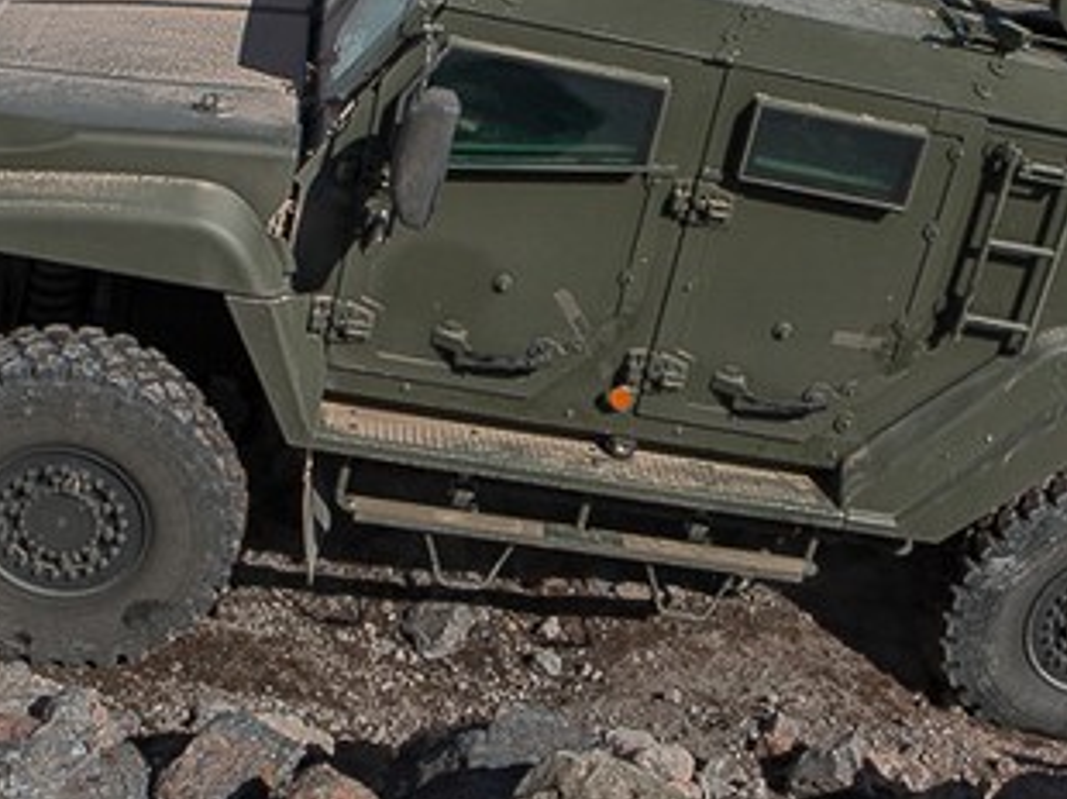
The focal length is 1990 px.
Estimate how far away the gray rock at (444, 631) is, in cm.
629.7
